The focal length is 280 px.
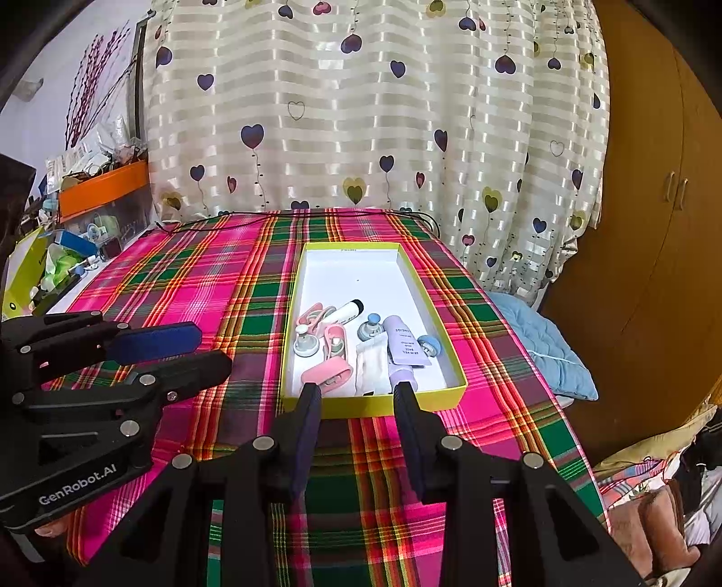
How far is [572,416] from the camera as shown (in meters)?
0.63

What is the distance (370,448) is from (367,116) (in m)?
0.69

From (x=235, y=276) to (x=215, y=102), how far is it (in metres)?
0.53

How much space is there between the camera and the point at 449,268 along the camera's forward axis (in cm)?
44.2

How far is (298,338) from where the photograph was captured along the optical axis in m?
0.27

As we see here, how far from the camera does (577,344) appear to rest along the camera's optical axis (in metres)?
0.80

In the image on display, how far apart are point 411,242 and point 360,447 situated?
415mm

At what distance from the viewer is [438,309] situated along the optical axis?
349mm

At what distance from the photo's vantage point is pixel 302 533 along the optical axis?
14.2cm

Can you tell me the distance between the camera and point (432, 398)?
0.21 m

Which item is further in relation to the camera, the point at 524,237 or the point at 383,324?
the point at 524,237

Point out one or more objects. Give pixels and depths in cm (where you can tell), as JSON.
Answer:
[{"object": "orange bin", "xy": [104, 184]}, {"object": "black cable", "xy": [252, 219]}, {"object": "purple tube", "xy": [403, 341], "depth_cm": 26.1}, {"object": "white tube", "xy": [372, 366], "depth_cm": 24.6}, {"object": "white stick", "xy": [348, 311], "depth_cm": 30.5}, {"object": "blue cushion", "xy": [546, 348], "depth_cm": 67.1}]

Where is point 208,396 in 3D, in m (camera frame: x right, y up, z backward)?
(-0.142, -0.075, -0.228)

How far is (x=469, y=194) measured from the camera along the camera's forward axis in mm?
682

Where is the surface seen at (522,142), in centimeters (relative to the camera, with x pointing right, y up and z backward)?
(45.5, 48.6, -55.1)

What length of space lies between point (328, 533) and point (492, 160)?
85.8 cm

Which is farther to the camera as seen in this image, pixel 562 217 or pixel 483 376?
pixel 562 217

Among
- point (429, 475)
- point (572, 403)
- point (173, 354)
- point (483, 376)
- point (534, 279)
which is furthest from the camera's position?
point (534, 279)
